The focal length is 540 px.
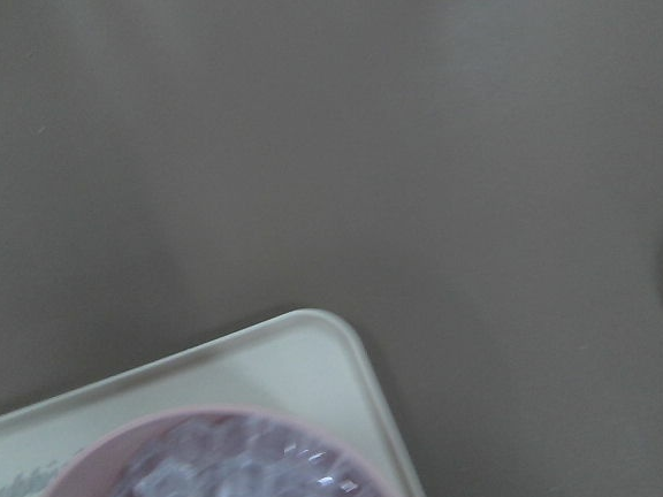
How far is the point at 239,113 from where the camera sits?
371 mm

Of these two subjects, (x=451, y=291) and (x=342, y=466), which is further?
(x=451, y=291)

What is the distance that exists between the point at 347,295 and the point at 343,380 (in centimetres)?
5.5

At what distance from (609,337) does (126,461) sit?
302mm

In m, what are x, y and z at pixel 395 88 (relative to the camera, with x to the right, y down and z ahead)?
(0.045, -0.112, 0.371)

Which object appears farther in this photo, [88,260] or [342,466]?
[88,260]

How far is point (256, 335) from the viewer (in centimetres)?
35.1

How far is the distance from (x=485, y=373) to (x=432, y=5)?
0.847ft

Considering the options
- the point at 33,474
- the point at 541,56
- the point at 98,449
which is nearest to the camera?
the point at 98,449

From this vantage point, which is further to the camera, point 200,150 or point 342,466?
point 200,150

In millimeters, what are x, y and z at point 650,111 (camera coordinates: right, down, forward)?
(222, -96, 365)

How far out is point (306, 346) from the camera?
1.147 ft

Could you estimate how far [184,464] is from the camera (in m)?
0.285

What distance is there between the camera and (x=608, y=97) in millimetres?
367

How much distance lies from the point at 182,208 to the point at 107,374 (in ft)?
0.387

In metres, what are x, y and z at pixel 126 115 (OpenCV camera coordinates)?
(-0.142, -0.092, 0.373)

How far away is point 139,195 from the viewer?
36.6 cm

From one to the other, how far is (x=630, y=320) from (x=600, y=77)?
169mm

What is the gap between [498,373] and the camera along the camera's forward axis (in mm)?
346

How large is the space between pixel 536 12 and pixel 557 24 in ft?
0.056

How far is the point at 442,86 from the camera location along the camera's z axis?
37.0 cm

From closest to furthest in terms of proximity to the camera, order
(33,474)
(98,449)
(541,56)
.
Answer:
1. (98,449)
2. (33,474)
3. (541,56)

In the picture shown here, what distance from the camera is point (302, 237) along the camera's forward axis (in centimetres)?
36.0
